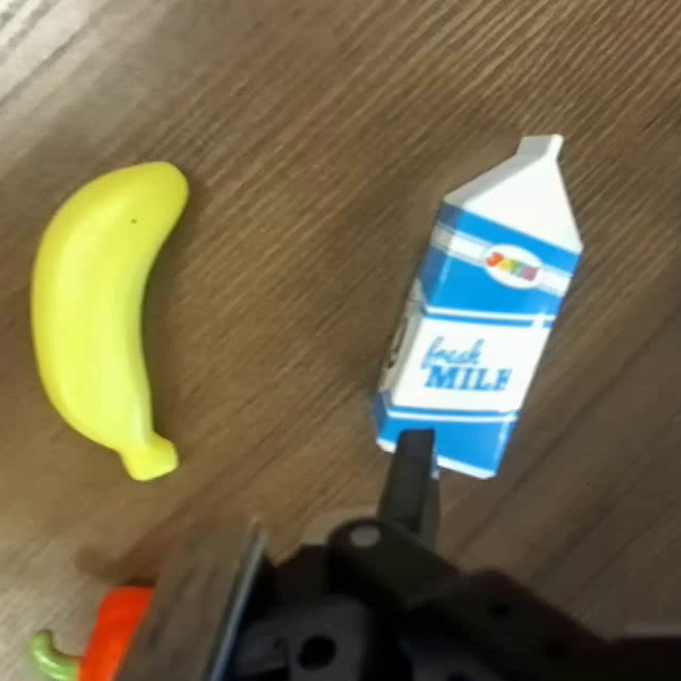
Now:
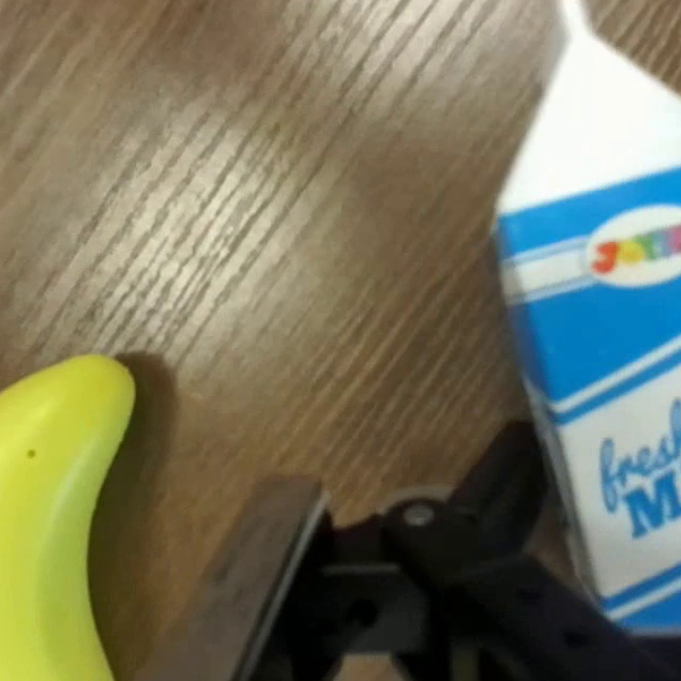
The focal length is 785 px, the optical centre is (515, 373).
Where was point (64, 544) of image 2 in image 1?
[137, 281]
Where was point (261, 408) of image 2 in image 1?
[263, 219]
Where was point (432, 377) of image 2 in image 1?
[376, 221]
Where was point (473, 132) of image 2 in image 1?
[430, 73]
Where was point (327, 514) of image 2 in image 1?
on the gripper
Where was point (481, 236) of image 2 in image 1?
[422, 140]
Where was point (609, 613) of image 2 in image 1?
on the gripper
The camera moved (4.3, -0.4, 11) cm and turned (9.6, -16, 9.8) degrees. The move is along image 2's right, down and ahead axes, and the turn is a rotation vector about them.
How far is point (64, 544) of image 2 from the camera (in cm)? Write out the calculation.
Match in image 1: (137, 281)
Lens distortion: small
Corrected for the turn = (137, 281) rotated by (-9.6, 16, -9.8) degrees = (382, 458)
Parallax in x = 382 − 64 = 318 px
Pixels from centre = 382 − 515 = -133 px
Depth = (focal length × move right − pixels from centre × move ahead) ÷ parallax = (785 × 4.3 − (-133) × 11) ÷ 318 = (3375.5 − (-1463)) ÷ 318 = 4838.5 ÷ 318 = 15.2 cm
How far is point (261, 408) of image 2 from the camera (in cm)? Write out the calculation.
Match in image 1: (263, 219)
Lens distortion: small
Corrected for the turn = (263, 219) rotated by (-9.6, 16, -9.8) degrees = (482, 381)
Parallax in x = 482 − 261 = 221 px
Pixels from centre = 482 − 515 = -33 px
Depth = (focal length × move right − pixels from centre × move ahead) ÷ parallax = (785 × 4.3 − (-33) × 11) ÷ 221 = (3375.5 − (-363)) ÷ 221 = 3738.5 ÷ 221 = 16.9 cm
